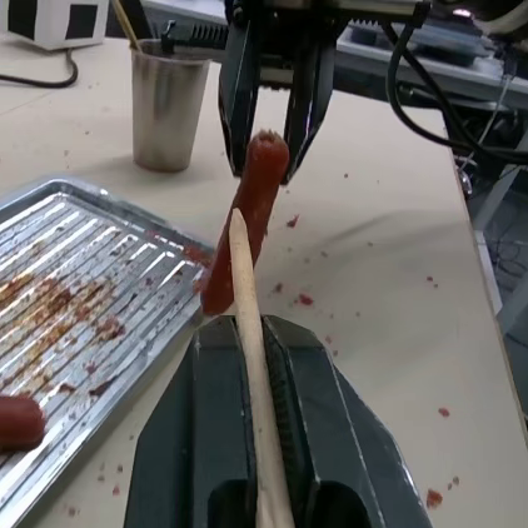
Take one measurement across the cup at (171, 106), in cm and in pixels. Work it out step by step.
Actual span ≈ 5.2 cm
Opposite edges: (133, 106), (200, 106)
Apparent span = 200 - 133 = 67 px
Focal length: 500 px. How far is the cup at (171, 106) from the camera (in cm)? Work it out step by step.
Distance = focal length · actual span / apparent span = 500 · 5.2 / 67 = 38.8 cm
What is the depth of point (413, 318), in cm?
28.8
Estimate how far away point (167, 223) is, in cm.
31.2
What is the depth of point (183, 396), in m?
0.07
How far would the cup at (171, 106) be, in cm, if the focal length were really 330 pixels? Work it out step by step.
Distance = focal length · actual span / apparent span = 330 · 5.2 / 67 = 25.6 cm
